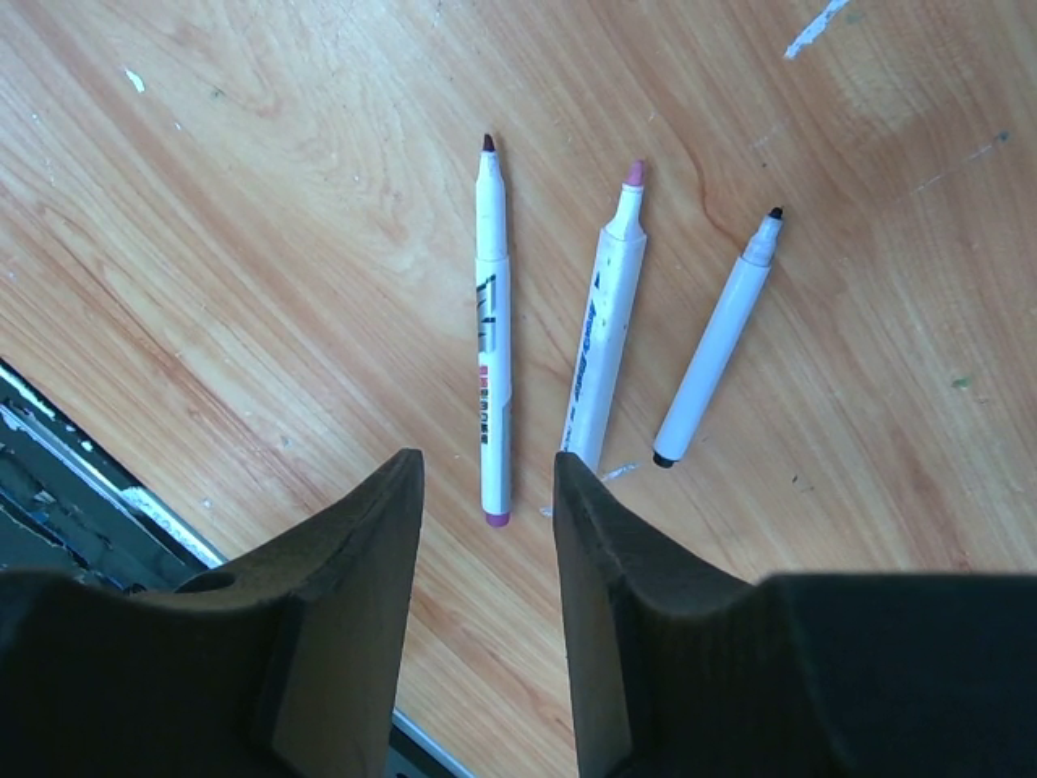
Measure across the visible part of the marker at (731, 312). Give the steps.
Real size ≈ 8.5 cm
Edges: (660, 466), (780, 207)
Apparent size = sqrt((780 - 660)^2 + (466 - 207)^2) = 285 px
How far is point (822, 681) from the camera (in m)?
0.031
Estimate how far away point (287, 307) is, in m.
0.210
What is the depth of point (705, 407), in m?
0.191
